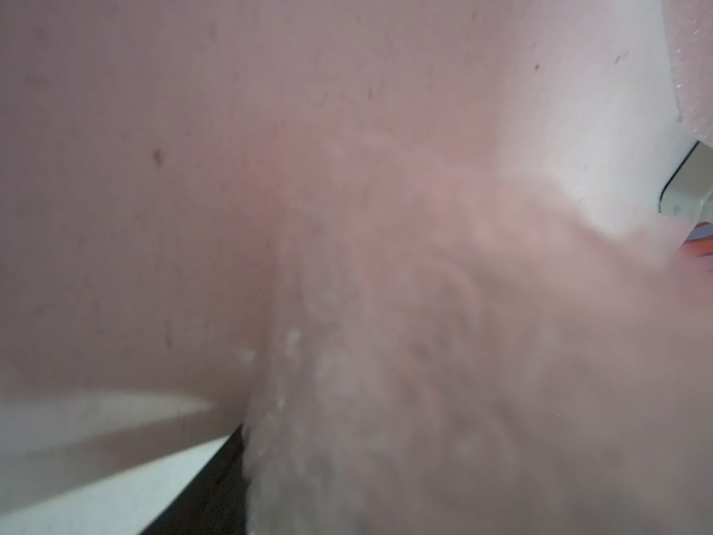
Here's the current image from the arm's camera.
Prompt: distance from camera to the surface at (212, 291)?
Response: 0.068 m.

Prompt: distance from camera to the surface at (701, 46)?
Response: 0.131 m.

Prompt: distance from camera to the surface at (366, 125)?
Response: 0.066 m.

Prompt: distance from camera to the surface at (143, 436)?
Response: 0.078 m.

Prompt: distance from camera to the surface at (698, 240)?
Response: 0.446 m.

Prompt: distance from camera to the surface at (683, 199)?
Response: 0.224 m.

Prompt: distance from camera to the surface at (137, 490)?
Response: 0.085 m.

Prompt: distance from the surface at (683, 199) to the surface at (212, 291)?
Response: 0.329 m.

